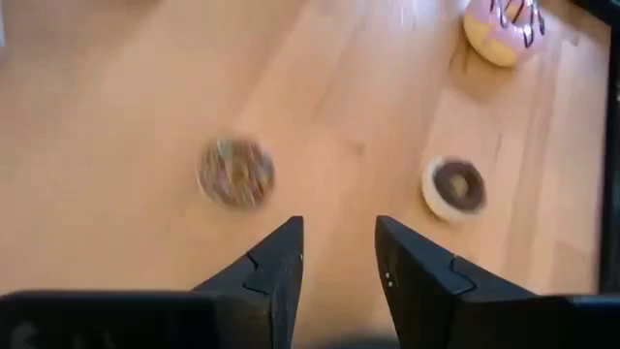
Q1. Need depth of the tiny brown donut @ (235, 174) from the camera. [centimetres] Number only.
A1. 22.4

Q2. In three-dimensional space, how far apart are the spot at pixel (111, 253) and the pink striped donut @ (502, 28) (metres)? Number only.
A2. 0.360

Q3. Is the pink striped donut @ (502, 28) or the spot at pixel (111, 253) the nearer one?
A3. spot at pixel (111, 253)

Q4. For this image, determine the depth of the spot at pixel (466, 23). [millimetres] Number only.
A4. 308

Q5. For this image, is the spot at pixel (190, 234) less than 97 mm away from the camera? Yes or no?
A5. no

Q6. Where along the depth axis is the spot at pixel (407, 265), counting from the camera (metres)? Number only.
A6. 0.083

